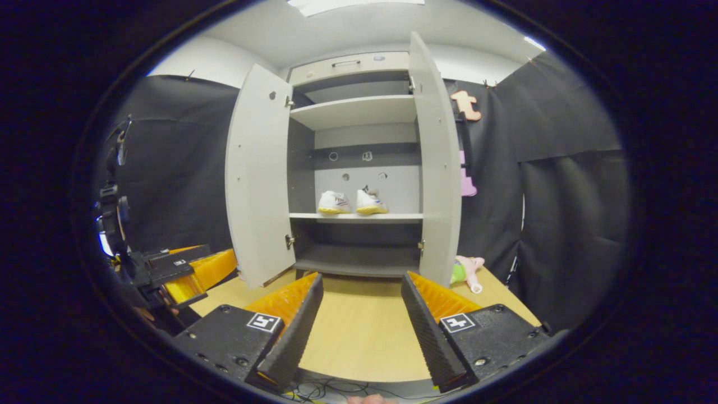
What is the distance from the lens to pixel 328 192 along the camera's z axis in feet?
1.798

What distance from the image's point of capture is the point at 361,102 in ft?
1.734

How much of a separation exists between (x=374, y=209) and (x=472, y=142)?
906mm

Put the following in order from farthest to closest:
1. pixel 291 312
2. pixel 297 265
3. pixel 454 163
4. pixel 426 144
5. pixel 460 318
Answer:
pixel 297 265, pixel 426 144, pixel 454 163, pixel 291 312, pixel 460 318

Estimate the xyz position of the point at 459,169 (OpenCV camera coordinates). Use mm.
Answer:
(158, -67, 251)

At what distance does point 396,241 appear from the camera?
769 millimetres

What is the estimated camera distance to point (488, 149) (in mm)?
887

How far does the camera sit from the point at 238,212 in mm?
371

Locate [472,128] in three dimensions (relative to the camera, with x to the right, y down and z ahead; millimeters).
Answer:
(727, -578, 906)

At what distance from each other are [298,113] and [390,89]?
16.70 inches

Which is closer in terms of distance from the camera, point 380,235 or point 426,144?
point 426,144

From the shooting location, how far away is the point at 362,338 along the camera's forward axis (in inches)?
13.71

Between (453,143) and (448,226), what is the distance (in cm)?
15.9

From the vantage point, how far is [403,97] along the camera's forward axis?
489 mm

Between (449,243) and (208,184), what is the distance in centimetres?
116.9

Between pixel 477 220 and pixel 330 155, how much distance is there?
0.954m

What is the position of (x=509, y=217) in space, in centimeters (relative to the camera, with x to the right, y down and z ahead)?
(97.1, 8.5, 87.2)

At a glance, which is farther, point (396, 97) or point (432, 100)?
point (396, 97)

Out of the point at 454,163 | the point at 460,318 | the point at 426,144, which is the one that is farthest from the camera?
the point at 426,144

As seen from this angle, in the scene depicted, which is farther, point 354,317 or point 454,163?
point 354,317

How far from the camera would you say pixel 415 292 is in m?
0.111

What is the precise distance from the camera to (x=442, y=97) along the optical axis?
0.237 meters

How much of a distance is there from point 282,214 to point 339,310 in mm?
405
